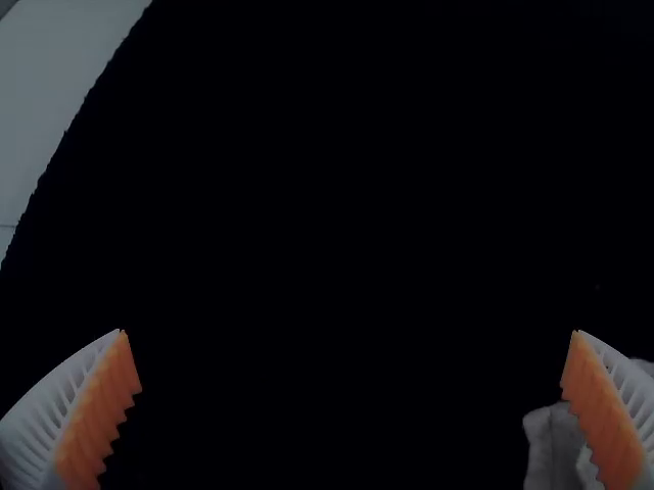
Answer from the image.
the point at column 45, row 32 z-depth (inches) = 15.9
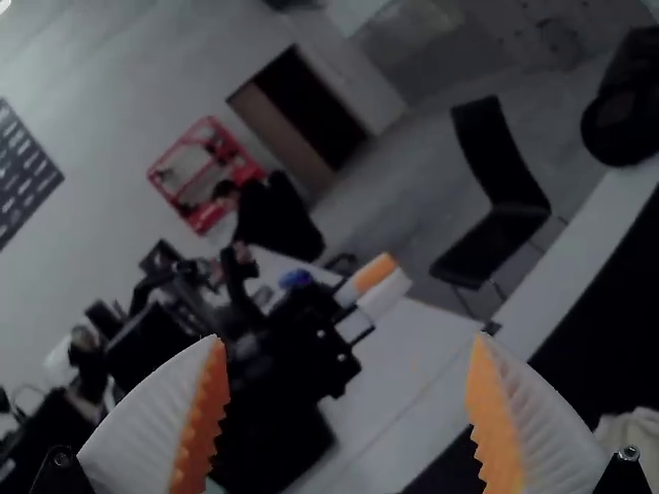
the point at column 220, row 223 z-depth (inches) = 206.6
